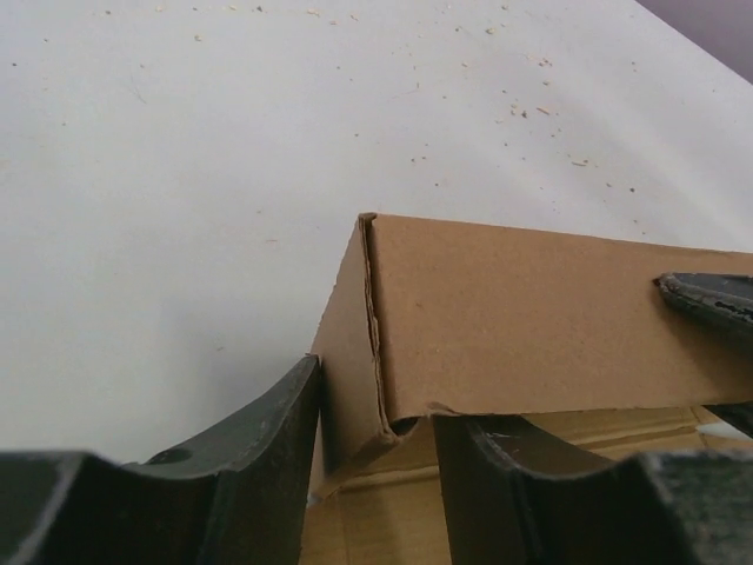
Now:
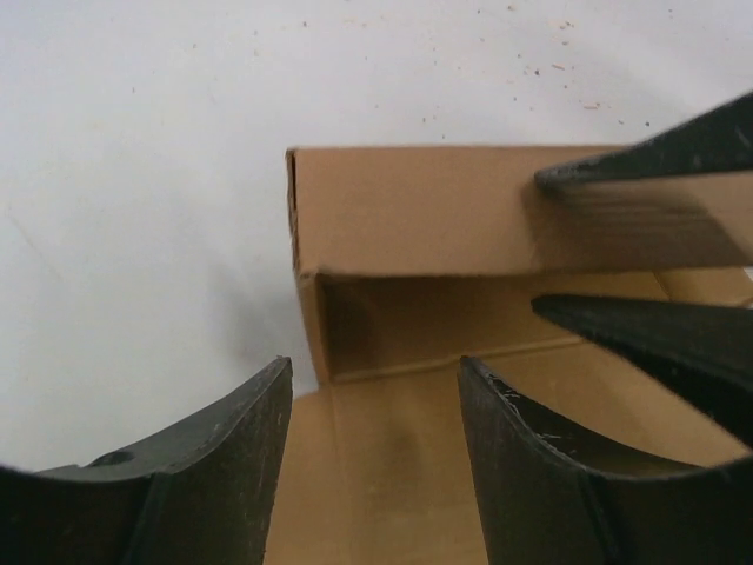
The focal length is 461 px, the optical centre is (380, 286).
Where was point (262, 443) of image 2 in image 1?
on the gripper
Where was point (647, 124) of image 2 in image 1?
[632, 190]
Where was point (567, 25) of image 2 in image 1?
[545, 62]
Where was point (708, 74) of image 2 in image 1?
[672, 139]
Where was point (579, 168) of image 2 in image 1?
moved
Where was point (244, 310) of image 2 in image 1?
hidden
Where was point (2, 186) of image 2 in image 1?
out of view
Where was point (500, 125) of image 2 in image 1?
[495, 176]
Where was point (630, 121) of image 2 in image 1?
[615, 184]
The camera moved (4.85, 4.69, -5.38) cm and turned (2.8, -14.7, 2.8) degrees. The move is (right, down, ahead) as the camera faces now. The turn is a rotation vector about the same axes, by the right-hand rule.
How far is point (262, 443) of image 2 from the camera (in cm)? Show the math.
Same point in image 1: it moves with the camera, so can't triangulate
Estimated depth ≈ 11.5 cm
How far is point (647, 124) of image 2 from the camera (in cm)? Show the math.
Same point in image 1: (632, 190)
Lens distortion: small
With the camera's turn undone = (632, 190) rotated by (-2.8, 14.7, -2.8) degrees = (805, 179)
Disparity in x = 805 − 647 = 158 px
Pixels from centre = 805 − 380 = 425 px
Depth = (focal length × move right − pixels from centre × move ahead) ÷ disparity = (461 × 4.85 − 425 × (-5.38)) ÷ 158 = (2235.85 − (-2286.5)) ÷ 158 = 4522.35 ÷ 158 = 28.6 cm
